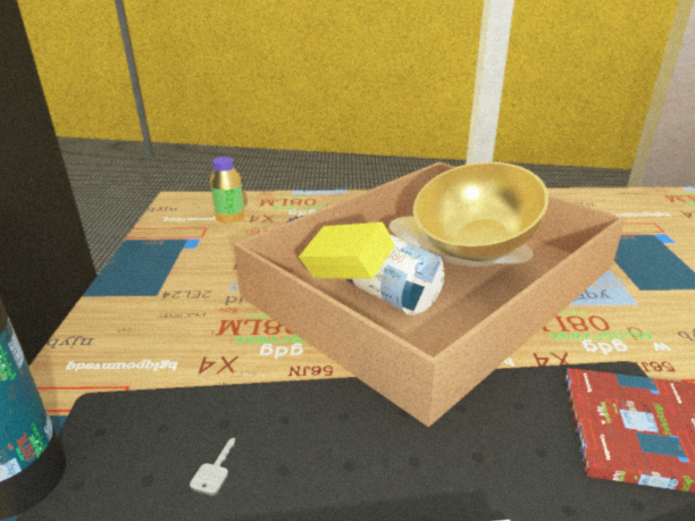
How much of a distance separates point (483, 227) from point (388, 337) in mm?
266

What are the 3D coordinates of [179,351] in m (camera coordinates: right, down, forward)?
(-0.183, 0.099, 0.580)

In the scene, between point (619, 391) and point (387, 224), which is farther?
point (387, 224)

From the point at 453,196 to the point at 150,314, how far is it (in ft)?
1.34

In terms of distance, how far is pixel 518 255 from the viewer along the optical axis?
66.6 cm

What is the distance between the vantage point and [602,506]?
41.4 cm

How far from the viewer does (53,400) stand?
0.52 metres

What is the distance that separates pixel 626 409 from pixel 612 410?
0.043ft

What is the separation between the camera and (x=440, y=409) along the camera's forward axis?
488mm

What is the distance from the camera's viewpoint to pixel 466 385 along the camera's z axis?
512mm

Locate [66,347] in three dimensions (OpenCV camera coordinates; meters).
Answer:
(-0.310, 0.096, 0.587)

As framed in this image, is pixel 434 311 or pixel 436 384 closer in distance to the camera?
pixel 436 384

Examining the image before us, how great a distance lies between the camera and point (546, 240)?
2.542 ft

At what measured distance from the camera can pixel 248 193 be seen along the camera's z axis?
0.96 meters

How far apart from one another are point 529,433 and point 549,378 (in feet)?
0.27

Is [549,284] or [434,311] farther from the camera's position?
[434,311]

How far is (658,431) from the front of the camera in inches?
18.27
